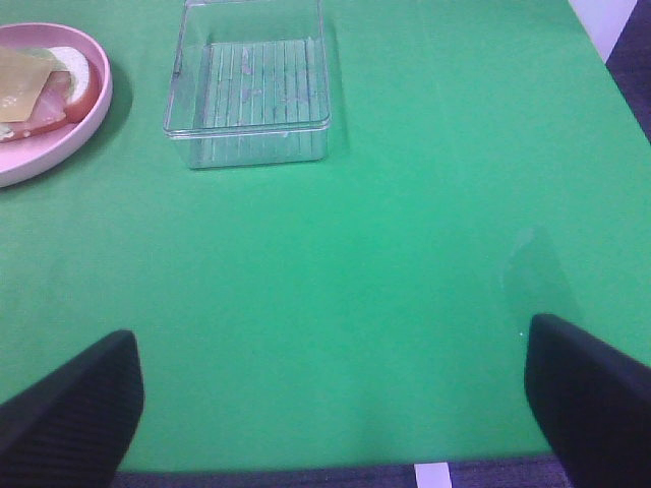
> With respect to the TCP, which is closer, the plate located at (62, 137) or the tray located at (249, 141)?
The tray.
